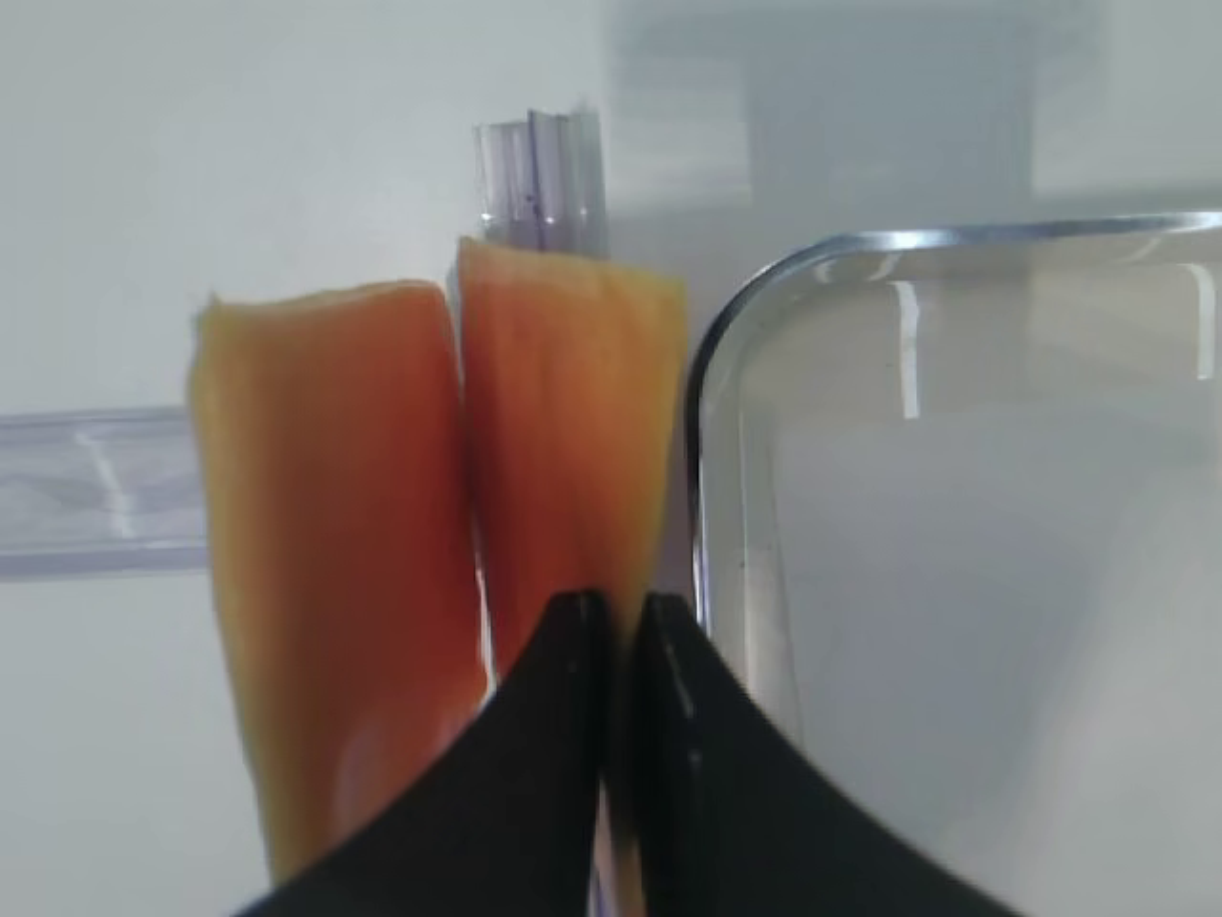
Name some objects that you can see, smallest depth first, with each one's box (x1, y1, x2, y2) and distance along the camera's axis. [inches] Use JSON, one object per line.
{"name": "clear plastic strip", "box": [475, 109, 605, 256], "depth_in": 6.8}
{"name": "clear plastic tray", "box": [685, 214, 1222, 917], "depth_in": 7.3}
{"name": "clear plastic tray", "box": [0, 409, 206, 579], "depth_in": 7.7}

